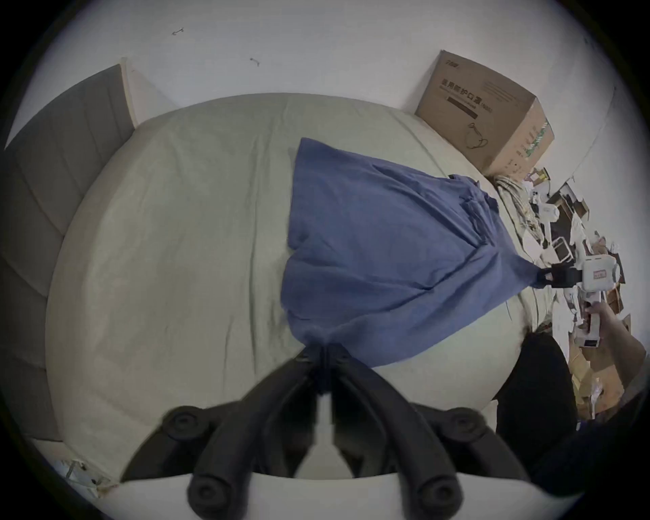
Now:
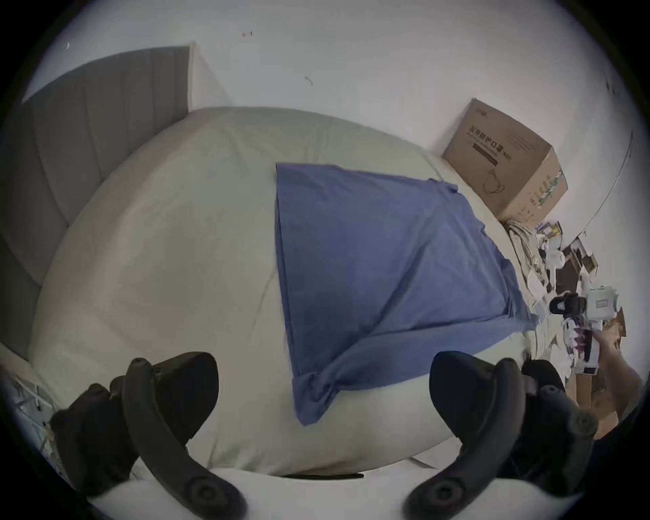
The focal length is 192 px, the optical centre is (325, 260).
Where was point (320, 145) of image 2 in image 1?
[273, 132]
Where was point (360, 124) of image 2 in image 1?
[319, 96]
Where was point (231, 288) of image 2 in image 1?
[198, 347]
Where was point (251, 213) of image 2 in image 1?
[200, 247]
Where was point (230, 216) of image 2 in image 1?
[180, 257]
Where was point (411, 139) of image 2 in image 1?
[379, 101]
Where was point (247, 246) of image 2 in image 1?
[203, 293]
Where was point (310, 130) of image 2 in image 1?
[261, 116]
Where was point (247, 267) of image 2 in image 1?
[207, 319]
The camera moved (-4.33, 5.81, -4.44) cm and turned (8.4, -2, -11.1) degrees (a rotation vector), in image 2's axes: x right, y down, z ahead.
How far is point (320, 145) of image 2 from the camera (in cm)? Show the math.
In image 1: (273, 132)
Lens distortion: too large to triangulate
Depth ≈ 50.2 cm
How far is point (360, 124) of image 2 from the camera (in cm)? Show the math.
In image 1: (319, 96)
Lens distortion: too large to triangulate
Depth ≈ 83.0 cm
